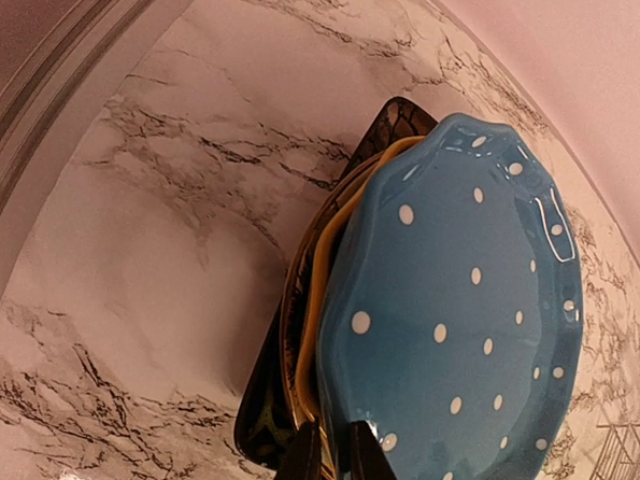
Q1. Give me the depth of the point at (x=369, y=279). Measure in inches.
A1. about 4.7in

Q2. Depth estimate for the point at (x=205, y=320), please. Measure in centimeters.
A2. about 15.4cm

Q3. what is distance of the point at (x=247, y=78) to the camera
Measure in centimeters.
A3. about 17.1cm

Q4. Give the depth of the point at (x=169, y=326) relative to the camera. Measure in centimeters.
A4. about 14.6cm

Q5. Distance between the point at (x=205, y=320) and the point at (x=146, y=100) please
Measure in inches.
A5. about 4.1in

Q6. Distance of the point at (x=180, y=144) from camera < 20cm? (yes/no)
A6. yes

